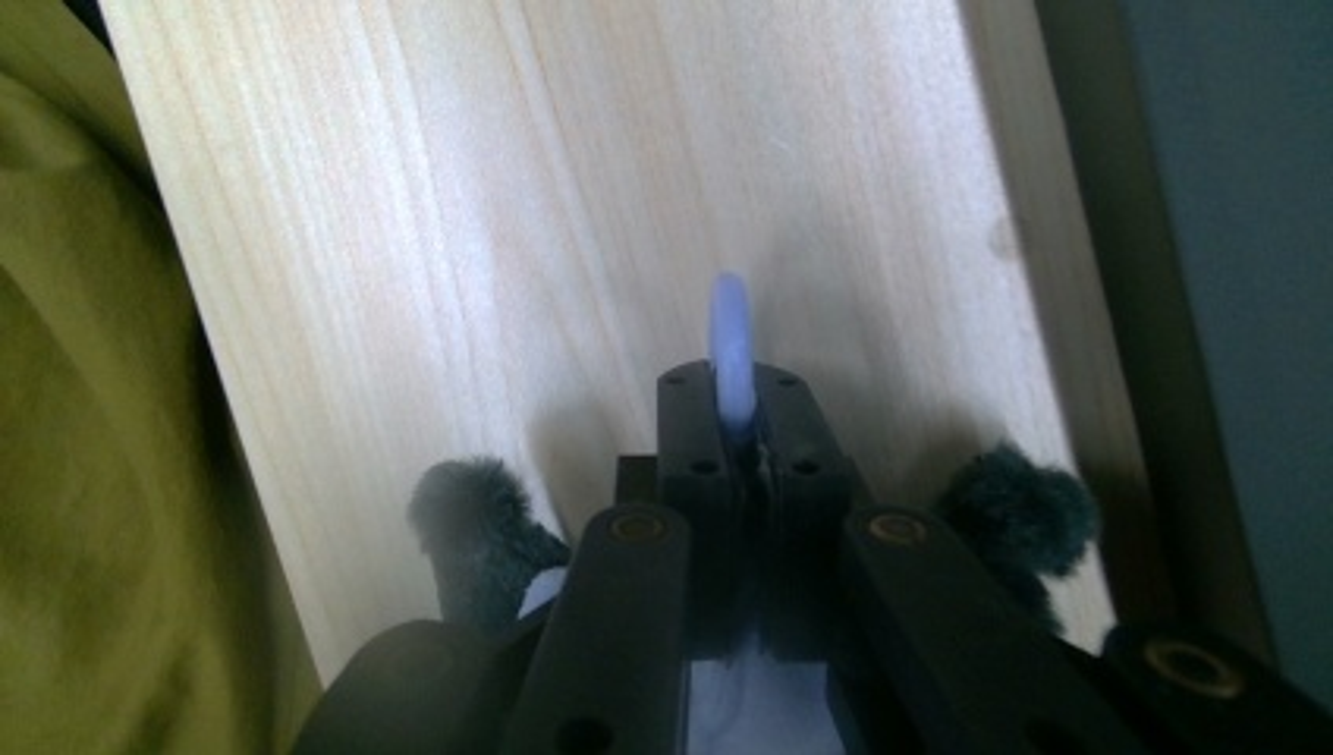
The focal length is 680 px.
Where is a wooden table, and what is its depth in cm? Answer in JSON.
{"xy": [520, 202], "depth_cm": 11.9}
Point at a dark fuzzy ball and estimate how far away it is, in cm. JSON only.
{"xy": [473, 511], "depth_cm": 12.3}
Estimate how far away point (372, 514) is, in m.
0.138
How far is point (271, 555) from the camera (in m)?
0.219
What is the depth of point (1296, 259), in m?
0.092
